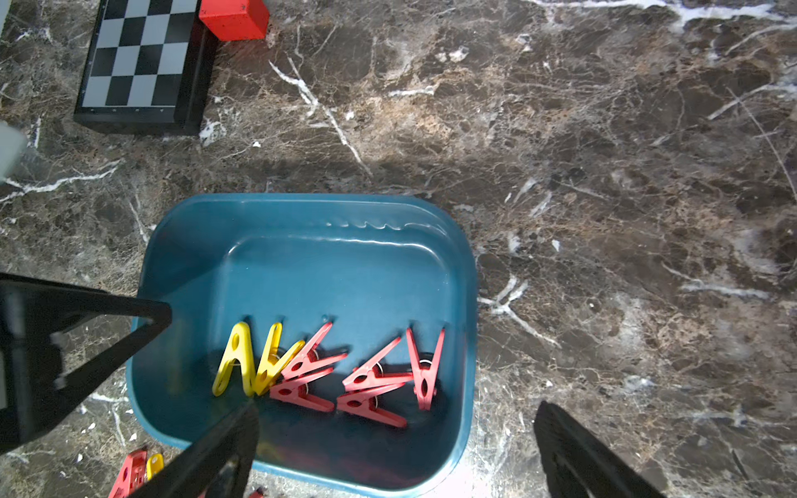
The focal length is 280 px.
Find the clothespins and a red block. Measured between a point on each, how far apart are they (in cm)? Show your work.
Clothespins: pixel (287, 389), depth: about 23.7 cm
Red block: pixel (235, 18), depth: about 27.9 cm
Gap in the image plane: about 33.4 cm
Depth gap = 27.9 - 23.7 = 4.2 cm
Straight-line distance = sqrt(gap in the image plane^2 + depth gap^2) = sqrt(33.4^2 + 4.2^2) = 33.7 cm
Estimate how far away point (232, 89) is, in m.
0.300
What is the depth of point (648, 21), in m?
0.221
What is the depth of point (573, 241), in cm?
21.4
